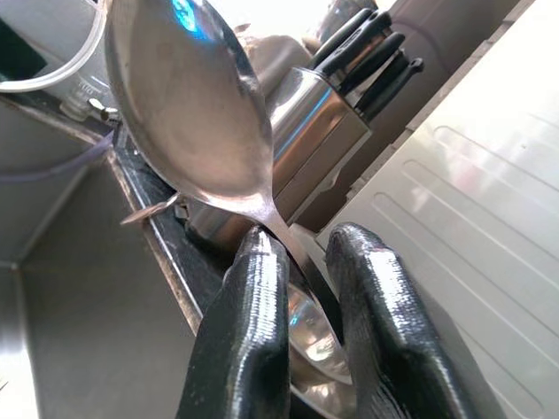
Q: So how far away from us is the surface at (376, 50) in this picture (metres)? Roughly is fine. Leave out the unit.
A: 0.39
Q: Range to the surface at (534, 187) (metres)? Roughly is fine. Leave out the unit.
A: 0.57
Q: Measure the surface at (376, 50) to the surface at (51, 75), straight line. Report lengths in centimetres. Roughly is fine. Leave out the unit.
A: 38
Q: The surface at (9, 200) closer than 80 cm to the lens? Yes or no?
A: yes
